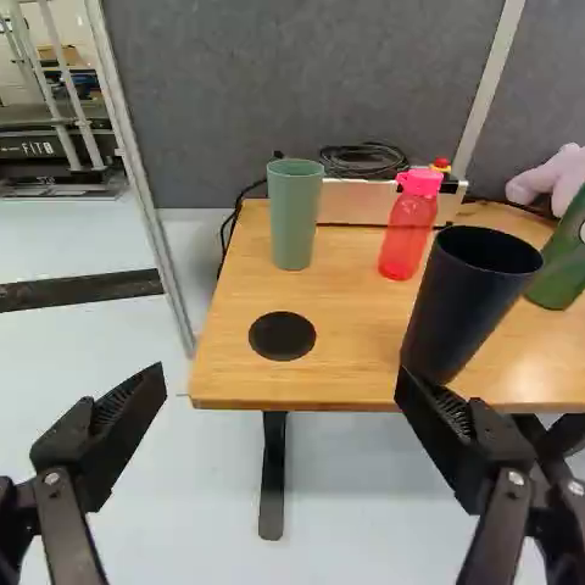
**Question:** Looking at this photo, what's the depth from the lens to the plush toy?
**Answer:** 63.4 centimetres

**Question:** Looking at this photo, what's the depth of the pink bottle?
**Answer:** 42.9 centimetres

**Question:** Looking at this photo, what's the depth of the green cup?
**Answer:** 40.5 centimetres

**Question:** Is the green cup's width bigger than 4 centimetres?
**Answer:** Yes

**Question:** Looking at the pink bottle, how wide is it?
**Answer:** 6.2 centimetres

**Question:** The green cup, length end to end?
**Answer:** 18.0 centimetres

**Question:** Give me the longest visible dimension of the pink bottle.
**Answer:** 17.1 centimetres

